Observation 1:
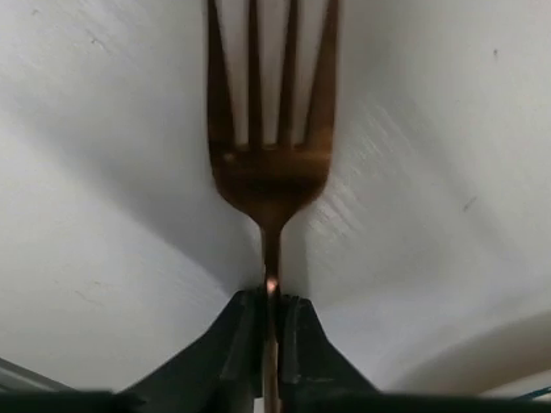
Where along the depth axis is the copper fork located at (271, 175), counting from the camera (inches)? About 4.5 inches
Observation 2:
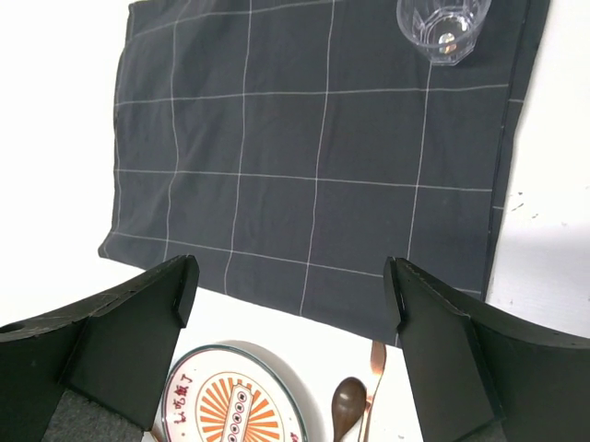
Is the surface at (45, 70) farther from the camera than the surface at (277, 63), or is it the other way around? The surface at (45, 70)
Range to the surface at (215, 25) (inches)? About 15.9 inches
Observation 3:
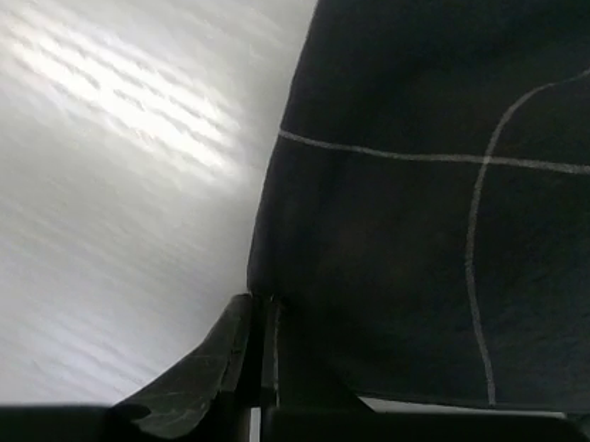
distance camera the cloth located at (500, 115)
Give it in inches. About 4.9 inches
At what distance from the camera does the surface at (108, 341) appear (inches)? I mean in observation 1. About 6.2 inches
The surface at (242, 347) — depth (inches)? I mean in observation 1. About 4.0 inches
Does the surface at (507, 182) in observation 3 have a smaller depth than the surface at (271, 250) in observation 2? Yes
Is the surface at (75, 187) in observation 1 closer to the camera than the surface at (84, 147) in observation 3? Yes
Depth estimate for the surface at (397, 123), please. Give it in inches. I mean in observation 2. About 13.2 inches
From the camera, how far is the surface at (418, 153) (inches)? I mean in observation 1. About 4.6 inches
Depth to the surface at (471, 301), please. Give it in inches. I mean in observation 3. About 5.0 inches
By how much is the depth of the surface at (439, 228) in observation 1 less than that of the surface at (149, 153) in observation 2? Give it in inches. 13.2 inches
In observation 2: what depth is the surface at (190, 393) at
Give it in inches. About 17.5 inches
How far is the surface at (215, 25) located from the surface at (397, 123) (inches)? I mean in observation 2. About 9.3 inches
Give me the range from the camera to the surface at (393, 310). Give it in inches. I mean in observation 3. About 5.1 inches
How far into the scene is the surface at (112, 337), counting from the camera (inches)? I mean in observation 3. About 5.8 inches
